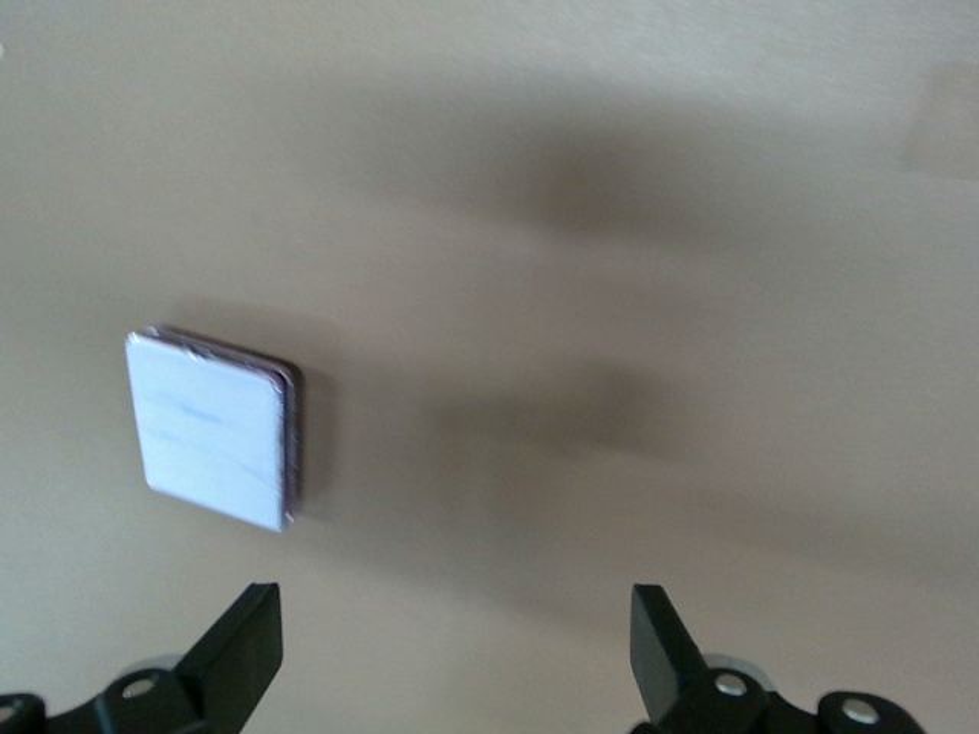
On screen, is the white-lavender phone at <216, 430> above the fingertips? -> yes
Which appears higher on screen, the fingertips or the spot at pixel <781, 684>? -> the fingertips
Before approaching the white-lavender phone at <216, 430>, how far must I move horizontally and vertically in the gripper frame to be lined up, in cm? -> 11.5 cm to the left, 2.7 cm up
